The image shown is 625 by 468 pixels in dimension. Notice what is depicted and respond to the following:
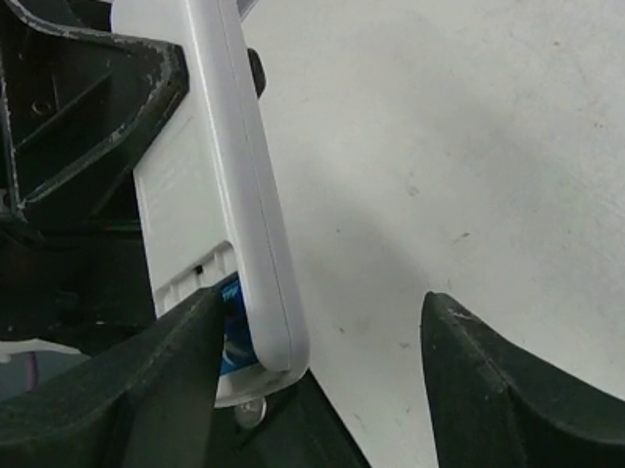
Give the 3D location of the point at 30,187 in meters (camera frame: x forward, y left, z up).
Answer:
(0.199, 0.090, 0.015)

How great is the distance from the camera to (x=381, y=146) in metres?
0.448

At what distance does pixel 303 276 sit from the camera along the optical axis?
0.461 metres

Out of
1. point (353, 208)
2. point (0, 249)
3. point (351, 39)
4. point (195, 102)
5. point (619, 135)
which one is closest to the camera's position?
point (195, 102)

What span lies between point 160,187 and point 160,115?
0.020m

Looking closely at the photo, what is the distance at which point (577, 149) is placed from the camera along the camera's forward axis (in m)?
0.356

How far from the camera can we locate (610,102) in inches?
13.84

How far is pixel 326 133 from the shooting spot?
486 millimetres

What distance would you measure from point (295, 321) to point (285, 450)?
0.311 meters

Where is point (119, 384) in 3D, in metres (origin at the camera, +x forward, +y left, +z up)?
(0.088, 0.027, -0.021)

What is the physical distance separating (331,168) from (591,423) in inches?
16.16

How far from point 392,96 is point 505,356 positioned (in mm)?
377

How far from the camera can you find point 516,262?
360mm

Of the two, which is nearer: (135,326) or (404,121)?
(135,326)

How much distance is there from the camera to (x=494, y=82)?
404 millimetres

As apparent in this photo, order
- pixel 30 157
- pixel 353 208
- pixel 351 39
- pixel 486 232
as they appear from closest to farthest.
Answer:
1. pixel 30 157
2. pixel 486 232
3. pixel 353 208
4. pixel 351 39

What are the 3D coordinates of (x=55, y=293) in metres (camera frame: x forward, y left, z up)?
(0.342, 0.141, -0.033)

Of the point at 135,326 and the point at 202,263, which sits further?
the point at 135,326

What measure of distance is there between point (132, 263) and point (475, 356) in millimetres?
310

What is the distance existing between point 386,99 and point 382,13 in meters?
0.079

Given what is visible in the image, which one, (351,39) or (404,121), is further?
(351,39)

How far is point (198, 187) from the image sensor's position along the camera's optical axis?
155 millimetres

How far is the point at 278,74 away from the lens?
54.5 centimetres
